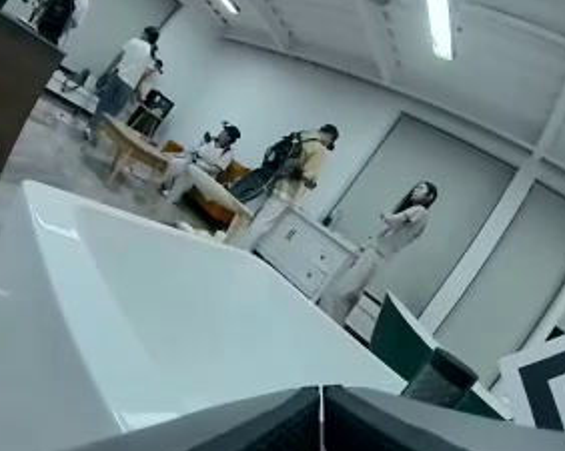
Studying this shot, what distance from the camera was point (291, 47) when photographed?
14.296 feet

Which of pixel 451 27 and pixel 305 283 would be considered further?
pixel 305 283

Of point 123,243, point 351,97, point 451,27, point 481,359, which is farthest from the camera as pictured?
point 351,97

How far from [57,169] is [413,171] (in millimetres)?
3453

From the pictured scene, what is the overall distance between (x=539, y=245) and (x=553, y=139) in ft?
3.659

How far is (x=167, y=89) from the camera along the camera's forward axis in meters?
5.063

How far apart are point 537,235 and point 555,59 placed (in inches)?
67.12

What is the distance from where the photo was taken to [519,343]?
2.296 meters

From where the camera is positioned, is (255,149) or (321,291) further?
(255,149)

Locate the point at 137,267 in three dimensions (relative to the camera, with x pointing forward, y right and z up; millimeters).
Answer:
(502, -252, -71)

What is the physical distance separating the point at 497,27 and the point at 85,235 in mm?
2924

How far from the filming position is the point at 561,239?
230.5cm

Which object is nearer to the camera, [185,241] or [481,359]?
[185,241]

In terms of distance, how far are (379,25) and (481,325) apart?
324.6 cm

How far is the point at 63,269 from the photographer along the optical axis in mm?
323

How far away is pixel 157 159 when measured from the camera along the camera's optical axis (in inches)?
104.54

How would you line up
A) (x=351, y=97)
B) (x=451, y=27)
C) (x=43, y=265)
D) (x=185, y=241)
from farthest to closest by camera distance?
1. (x=351, y=97)
2. (x=451, y=27)
3. (x=185, y=241)
4. (x=43, y=265)

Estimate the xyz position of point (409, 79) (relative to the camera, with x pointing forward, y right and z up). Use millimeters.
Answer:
(3305, 1514, 1815)

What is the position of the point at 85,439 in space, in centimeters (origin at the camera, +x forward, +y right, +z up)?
(19.9, -17.0, -17.5)

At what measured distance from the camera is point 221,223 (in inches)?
144.94

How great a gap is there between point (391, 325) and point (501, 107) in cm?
266.6

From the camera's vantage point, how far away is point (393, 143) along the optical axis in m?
3.472

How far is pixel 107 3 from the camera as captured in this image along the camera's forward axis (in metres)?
3.792
